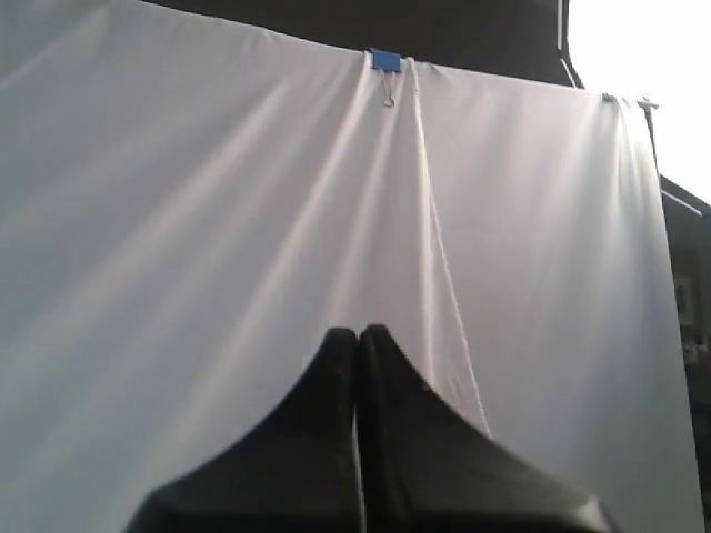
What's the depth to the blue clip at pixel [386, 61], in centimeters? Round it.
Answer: ~87 cm
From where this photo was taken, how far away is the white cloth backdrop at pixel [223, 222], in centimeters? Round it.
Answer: ~72 cm
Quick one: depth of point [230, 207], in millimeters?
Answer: ~731 mm
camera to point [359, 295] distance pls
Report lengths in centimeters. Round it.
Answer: ~79 cm
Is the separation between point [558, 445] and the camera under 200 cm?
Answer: yes
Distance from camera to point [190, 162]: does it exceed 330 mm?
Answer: yes
